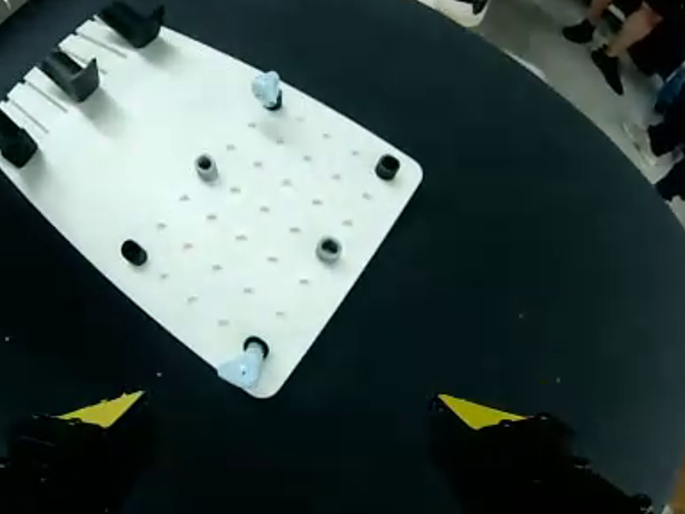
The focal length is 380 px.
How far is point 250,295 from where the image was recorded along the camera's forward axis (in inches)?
7.17

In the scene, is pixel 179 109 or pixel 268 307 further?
pixel 179 109

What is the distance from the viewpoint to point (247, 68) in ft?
0.727

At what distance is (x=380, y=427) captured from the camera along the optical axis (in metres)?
0.181

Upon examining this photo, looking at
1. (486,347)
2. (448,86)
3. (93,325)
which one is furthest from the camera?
(448,86)

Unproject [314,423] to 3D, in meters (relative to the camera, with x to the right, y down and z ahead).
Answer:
(-0.012, 0.084, 0.176)

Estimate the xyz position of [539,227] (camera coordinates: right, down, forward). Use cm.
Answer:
(13.6, -2.0, 23.4)

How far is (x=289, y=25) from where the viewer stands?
0.250 metres

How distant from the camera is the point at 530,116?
0.265 m

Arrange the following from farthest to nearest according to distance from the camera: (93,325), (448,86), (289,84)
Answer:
1. (448,86)
2. (289,84)
3. (93,325)

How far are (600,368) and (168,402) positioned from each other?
0.910 ft

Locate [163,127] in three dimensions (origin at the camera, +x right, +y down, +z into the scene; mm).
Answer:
(-107, -80, 200)

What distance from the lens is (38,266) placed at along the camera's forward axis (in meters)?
0.170

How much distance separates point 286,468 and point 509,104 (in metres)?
0.296

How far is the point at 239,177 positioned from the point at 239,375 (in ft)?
0.361

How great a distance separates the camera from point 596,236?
24.4cm

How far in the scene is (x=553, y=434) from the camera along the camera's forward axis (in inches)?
2.68

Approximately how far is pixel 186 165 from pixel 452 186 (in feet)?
0.529

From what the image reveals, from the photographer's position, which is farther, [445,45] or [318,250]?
[445,45]

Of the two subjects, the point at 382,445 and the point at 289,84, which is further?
the point at 289,84

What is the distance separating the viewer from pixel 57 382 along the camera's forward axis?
0.511 ft

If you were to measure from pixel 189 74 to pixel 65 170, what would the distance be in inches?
4.09

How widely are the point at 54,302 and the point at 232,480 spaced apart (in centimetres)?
14.1
